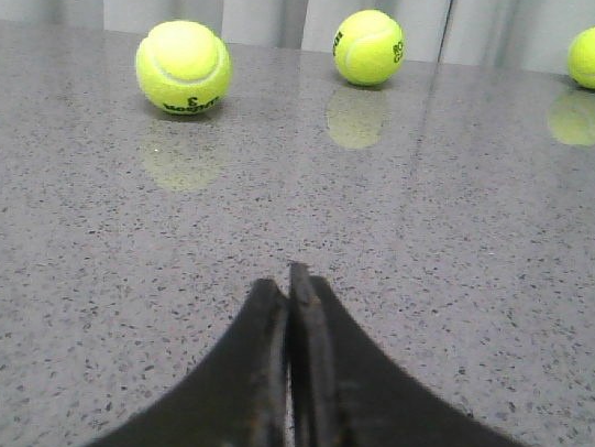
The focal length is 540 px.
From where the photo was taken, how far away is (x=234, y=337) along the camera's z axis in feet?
0.309

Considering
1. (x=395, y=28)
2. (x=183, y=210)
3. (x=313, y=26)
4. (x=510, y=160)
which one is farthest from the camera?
(x=313, y=26)

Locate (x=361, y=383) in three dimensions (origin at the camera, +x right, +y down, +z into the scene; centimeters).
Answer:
(0.9, 2.2, 7.8)

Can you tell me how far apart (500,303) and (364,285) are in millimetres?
60

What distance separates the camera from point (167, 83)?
1.203 ft

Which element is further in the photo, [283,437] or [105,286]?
[105,286]

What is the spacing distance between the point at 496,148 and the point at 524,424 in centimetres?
26.1

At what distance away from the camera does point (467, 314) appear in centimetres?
23.3

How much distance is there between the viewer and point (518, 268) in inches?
10.53

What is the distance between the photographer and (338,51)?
49.8 cm

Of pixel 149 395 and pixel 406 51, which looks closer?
pixel 149 395

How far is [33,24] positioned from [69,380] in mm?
545

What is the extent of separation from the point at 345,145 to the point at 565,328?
194mm

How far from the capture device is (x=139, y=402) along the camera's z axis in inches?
6.97

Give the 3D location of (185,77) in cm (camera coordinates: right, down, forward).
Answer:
(-7.7, -10.0, 36.5)

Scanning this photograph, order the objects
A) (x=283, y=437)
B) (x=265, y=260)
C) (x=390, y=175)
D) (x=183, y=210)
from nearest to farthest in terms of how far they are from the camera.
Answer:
1. (x=283, y=437)
2. (x=265, y=260)
3. (x=183, y=210)
4. (x=390, y=175)

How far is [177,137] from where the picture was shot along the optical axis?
1.191 ft

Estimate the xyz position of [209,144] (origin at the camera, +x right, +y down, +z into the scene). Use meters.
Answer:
(-0.059, -0.053, 0.358)

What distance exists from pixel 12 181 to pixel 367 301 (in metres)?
0.201

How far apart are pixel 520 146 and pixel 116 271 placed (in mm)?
315

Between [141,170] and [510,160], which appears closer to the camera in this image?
[141,170]

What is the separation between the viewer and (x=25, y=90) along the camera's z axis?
0.408m

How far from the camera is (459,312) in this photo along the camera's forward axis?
0.764 ft
